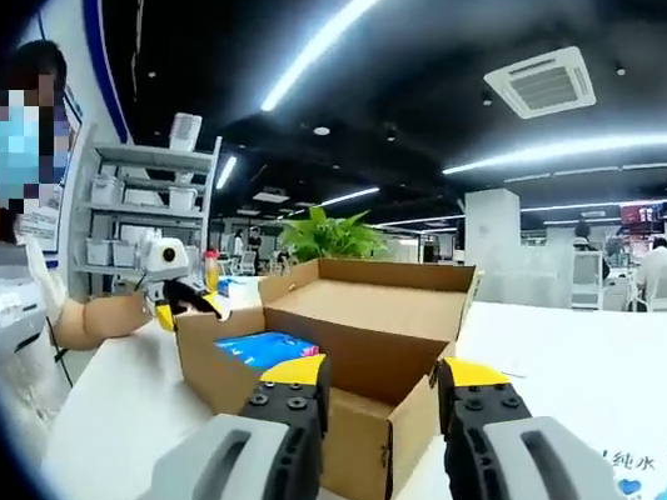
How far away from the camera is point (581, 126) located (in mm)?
1792

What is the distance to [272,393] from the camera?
78mm

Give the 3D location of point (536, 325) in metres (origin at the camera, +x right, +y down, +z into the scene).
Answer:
(0.518, 0.207, 0.516)

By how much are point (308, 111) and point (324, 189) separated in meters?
2.62

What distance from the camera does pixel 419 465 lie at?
0.508 ft

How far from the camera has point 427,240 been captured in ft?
17.11

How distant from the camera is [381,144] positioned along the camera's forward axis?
355.9 centimetres

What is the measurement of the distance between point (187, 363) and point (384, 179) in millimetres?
4889

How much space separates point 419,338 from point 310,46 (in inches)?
89.83

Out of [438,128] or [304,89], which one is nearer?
[304,89]

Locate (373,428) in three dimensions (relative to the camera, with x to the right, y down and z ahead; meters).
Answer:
(0.018, 0.097, 0.118)

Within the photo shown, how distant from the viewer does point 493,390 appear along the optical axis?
0.07m

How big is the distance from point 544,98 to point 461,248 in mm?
3820

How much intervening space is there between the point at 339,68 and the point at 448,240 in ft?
13.74

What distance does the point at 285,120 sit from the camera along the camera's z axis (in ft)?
10.33

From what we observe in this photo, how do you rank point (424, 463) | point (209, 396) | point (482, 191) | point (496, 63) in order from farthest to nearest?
point (482, 191) → point (496, 63) → point (209, 396) → point (424, 463)

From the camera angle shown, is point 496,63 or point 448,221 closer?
point 496,63

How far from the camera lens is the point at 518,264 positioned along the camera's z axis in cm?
95.7

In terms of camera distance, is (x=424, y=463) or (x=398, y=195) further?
(x=398, y=195)

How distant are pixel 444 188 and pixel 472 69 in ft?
10.96

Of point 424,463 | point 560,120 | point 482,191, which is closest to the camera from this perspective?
point 424,463

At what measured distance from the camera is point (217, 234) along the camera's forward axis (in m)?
5.82

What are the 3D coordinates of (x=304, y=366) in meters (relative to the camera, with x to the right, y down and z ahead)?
(-0.012, 0.045, 0.096)
